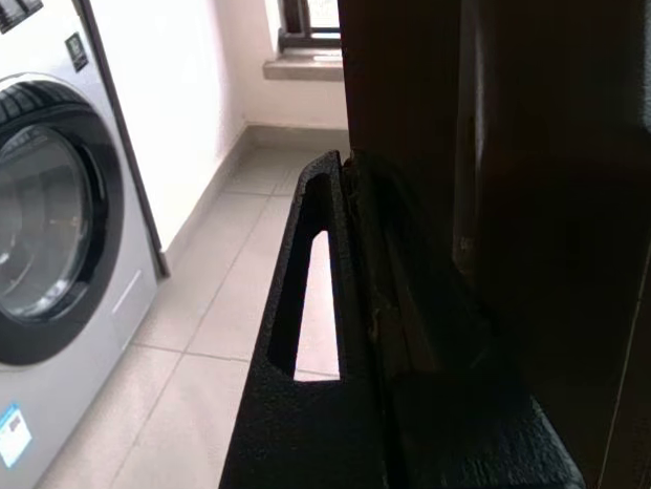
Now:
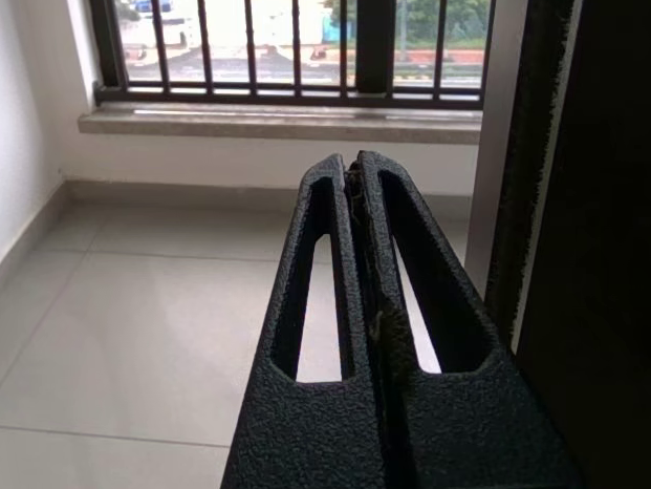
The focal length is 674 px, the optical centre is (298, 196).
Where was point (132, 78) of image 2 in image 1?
[314, 24]
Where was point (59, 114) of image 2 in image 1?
[245, 61]
